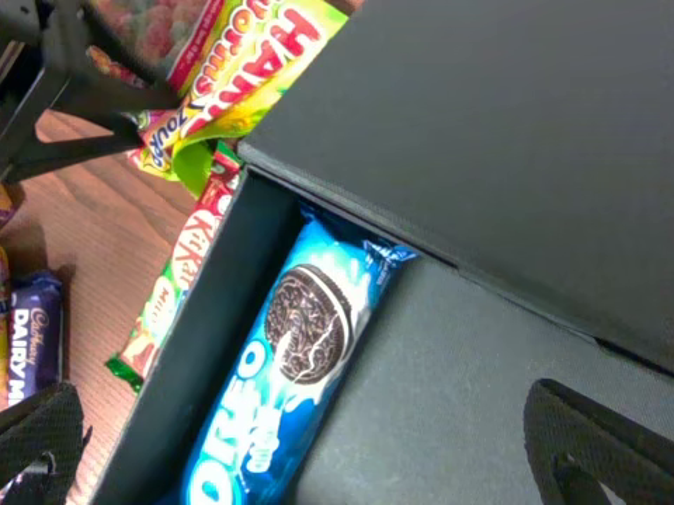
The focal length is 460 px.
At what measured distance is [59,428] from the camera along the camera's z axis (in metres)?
0.084

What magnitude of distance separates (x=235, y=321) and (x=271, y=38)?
0.136 metres

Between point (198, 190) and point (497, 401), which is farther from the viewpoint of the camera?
point (198, 190)

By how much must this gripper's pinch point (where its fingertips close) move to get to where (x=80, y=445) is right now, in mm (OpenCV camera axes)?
(-46, 7, -2)

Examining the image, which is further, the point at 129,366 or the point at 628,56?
the point at 129,366

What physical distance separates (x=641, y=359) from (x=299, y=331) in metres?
0.113

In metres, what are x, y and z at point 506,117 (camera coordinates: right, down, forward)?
(0.056, -0.045, 0.156)

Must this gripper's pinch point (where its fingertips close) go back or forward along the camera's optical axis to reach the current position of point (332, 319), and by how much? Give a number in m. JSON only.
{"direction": "forward", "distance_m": 0.090}

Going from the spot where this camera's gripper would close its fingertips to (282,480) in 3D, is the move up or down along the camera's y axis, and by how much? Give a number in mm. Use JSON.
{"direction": "down", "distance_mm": 70}

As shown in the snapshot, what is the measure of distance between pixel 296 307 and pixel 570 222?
10.2 centimetres

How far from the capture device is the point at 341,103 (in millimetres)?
163

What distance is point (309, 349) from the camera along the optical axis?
0.187 m

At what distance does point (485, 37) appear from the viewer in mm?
174

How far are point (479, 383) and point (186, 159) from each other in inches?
6.91

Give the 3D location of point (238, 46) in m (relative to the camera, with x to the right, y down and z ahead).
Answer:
(-0.049, -0.101, 0.219)

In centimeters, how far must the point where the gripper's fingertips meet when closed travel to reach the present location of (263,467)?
12.0

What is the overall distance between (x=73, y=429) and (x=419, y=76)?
15.2 cm

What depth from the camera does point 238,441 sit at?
0.635ft

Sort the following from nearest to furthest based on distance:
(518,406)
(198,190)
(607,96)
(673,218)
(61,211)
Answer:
1. (673,218)
2. (607,96)
3. (518,406)
4. (198,190)
5. (61,211)

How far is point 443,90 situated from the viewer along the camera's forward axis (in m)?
0.163

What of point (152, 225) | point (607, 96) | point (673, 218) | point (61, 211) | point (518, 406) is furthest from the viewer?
point (61, 211)

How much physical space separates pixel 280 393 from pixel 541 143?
5.31 inches

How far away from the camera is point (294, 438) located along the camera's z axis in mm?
196

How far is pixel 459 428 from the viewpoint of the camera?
0.667ft

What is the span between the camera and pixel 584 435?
7.8 cm

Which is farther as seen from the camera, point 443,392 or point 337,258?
point 443,392

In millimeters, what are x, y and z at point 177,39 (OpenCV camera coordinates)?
(-93, -125, 257)
